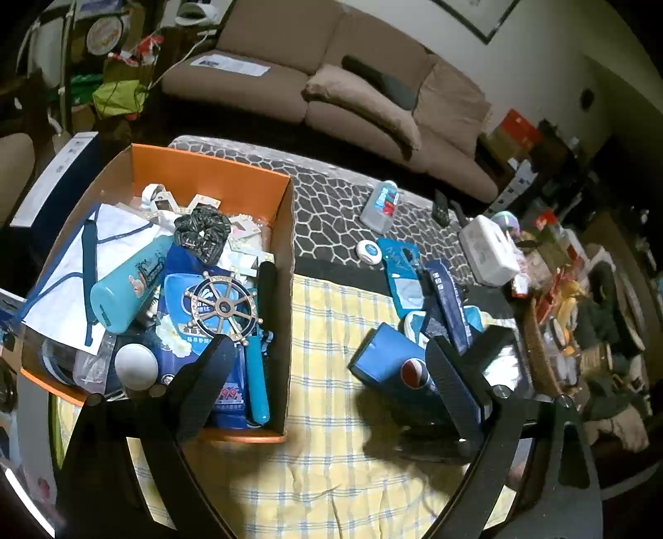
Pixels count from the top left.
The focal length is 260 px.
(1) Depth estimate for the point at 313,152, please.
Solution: 100.5 centimetres
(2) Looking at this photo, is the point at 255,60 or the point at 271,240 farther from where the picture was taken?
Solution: the point at 255,60
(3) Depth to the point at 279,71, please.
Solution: 92.2 centimetres
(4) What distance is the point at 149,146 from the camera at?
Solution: 24.5 centimetres
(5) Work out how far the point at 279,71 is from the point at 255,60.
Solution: 18.9 centimetres
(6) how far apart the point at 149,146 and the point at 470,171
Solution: 148.5 centimetres
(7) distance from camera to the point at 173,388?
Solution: 6.7 centimetres
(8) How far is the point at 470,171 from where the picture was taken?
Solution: 123.2 centimetres
